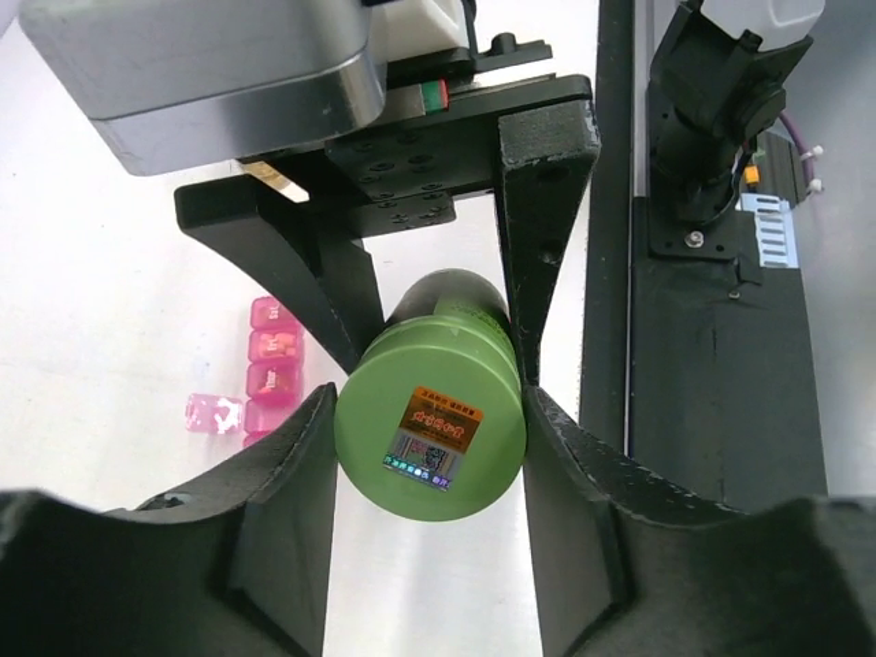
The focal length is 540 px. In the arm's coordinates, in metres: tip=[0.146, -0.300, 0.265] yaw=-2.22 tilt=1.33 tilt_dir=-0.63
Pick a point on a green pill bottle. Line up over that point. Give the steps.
Green pill bottle: pixel (430, 427)
Going straight down, the gripper lands at: (434, 398)
Offset right in the picture ≈ 0.000 m
Offset up in the picture ≈ -0.011 m
Picture right, in the arm's axes = (cos(yaw), sin(yaw)) = (cos(-2.22), sin(-2.22)) = (-0.605, -0.797)
Picture up, in the arm's axes = (-sin(yaw), cos(yaw)) = (0.797, -0.605)
Move = offset right · picture right + offset up · picture up = 0.000 · (-0.605, -0.797) + (-0.011) · (0.797, -0.605) = (-0.009, 0.007) m
Goal = tip + move = (0.146, -0.300) + (-0.009, 0.007) = (0.137, -0.293) m
Length of the move = √((-0.009)² + 0.007²) = 0.011 m
Lined up before moving (within 0.02 m)? 0.011 < 0.02, so yes
